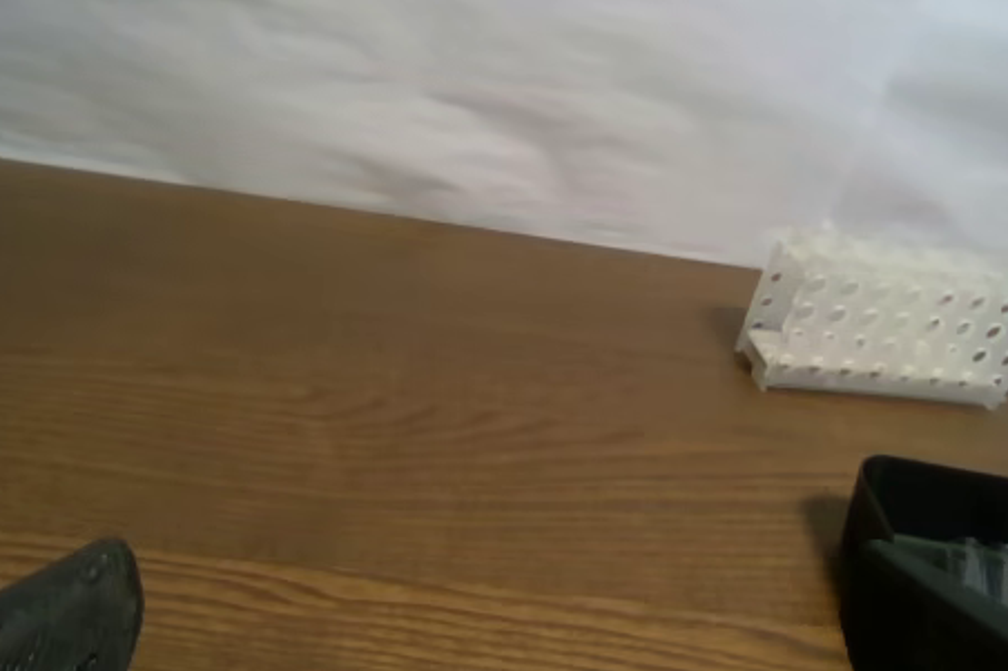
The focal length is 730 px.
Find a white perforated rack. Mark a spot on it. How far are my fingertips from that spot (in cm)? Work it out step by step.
Where the fingertips would meet: pixel (488, 585), depth ≈ 9.6 cm
White perforated rack: pixel (895, 319), depth ≈ 45.8 cm
Ahead = object depth - fingertip depth = 45.8 - 9.6 = 36.2 cm
Right of the fingertips ≈ 26.1 cm
Down from the fingertips ≈ -3.5 cm
Distance = sqrt(ahead^2 + right^2 + down^2) = sqrt(36.2^2 + 26.1^2 + (-3.5)^2) = 44.8 cm
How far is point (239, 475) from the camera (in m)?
0.345
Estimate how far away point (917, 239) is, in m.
0.630
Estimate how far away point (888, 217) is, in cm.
62.2
